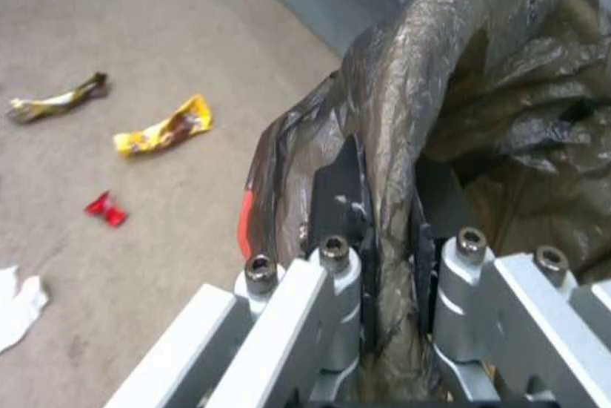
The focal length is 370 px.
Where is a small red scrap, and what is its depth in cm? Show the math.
Pixel: (107, 207)
Opposite edges: (95, 200), (118, 226)
Span in pixels = √((118 - 95)² + (226 - 200)²) = 35 px
Physical span ≈ 6.3 cm
Distance = focal length · physical span / span in pixels = 370 · 6.3 / 35 = 66.6 cm
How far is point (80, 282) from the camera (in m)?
0.595
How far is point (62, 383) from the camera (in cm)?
51.0
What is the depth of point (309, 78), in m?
0.933
